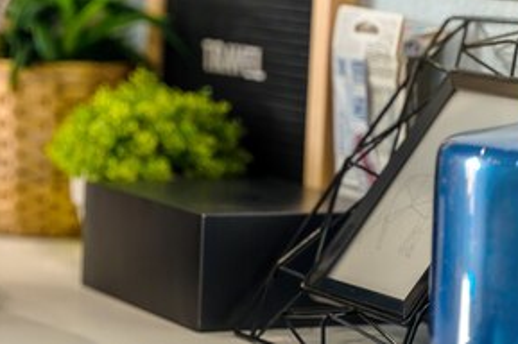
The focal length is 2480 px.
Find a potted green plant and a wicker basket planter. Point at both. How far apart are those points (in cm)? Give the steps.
Potted green plant: at (52, 67), depth ≈ 219.7 cm
Wicker basket planter: at (27, 140), depth ≈ 219.0 cm
Difference in the image plane ≈ 6.8 cm
Depth difference = 219.7 - 219.0 = 0.7 cm
Distance = sqrt(difference in the image plane^2 + depth difference^2) = sqrt(6.8^2 + 0.7^2) = 6.8 cm
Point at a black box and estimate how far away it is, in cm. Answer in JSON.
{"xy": [194, 246], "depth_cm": 184.8}
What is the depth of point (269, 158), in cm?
210.2
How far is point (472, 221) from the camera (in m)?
1.497
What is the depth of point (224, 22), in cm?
217.7
